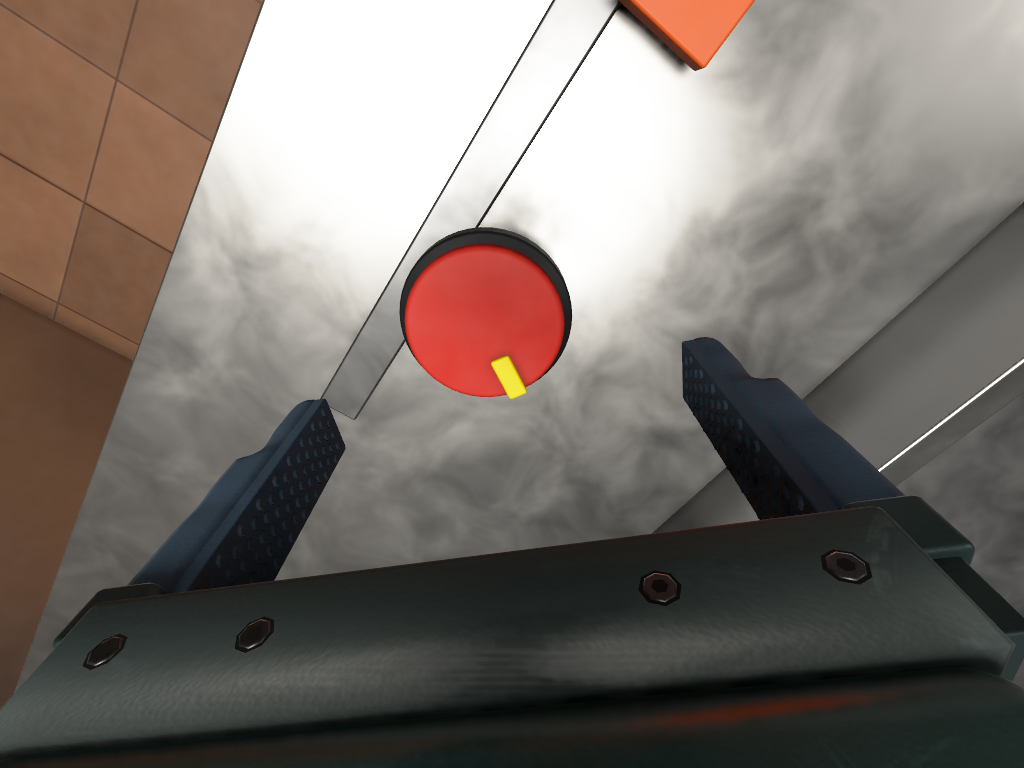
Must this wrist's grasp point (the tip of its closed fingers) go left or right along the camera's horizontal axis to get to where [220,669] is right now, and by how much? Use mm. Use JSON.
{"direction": "left", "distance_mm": 32}

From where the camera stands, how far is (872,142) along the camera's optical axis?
0.914 ft

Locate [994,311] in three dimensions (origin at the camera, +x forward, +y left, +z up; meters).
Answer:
(0.274, -0.275, 0.041)

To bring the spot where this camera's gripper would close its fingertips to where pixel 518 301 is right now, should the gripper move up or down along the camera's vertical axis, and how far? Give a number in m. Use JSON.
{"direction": "up", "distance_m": 0.054}

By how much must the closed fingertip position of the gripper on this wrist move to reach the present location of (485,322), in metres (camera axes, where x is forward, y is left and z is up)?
(0.143, 0.014, 0.042)

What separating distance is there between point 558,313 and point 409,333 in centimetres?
9.3

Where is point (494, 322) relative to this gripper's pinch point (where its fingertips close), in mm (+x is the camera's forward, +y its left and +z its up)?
(143, 8, 42)

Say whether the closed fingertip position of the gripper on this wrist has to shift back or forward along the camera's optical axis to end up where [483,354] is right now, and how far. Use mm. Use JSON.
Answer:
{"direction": "forward", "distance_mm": 153}

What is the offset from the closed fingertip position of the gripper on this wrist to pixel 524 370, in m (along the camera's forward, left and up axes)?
(0.158, -0.011, 0.013)

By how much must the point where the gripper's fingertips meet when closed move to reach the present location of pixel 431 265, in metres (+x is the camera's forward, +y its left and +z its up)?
(0.129, 0.044, 0.074)

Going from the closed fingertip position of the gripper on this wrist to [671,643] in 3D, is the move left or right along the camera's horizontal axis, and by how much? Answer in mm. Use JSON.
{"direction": "right", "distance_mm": 19}

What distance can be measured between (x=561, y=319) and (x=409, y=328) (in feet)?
0.31

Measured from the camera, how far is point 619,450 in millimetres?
380

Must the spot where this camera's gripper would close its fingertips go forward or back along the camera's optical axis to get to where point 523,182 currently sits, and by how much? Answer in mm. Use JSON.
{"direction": "forward", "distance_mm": 138}

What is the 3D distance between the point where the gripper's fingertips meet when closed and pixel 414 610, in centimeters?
9.7

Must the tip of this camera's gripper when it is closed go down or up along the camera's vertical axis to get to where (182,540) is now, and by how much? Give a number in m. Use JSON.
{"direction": "down", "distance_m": 0.028}

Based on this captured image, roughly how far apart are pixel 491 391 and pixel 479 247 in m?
0.09

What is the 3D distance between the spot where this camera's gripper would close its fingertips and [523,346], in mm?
153

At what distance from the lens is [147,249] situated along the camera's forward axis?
1182 mm

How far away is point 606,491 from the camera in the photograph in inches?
15.73
